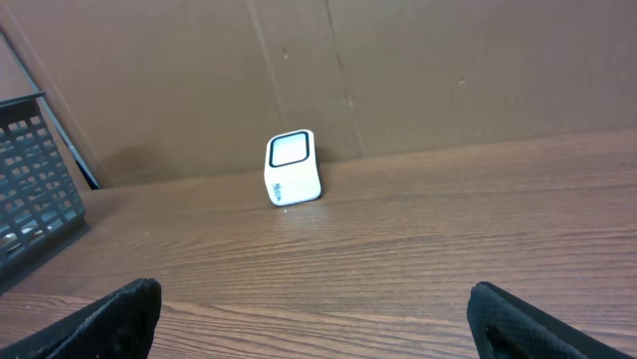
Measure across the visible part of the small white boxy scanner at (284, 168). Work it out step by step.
Physical size: about 8.9 cm
Edges: (265, 172), (317, 163)
Size in pixels = sqrt((317 - 265)^2 + (172 - 163)^2) = 53 px
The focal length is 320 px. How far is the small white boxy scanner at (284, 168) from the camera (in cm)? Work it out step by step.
Depth = focal length * physical size / size in pixels = 320 * 8.9 / 53 = 53.7 cm
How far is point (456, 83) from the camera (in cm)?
54.0
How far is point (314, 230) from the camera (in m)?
0.465
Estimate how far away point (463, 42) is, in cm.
50.8
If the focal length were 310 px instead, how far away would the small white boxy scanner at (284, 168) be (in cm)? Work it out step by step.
Depth = focal length * physical size / size in pixels = 310 * 8.9 / 53 = 52.1 cm
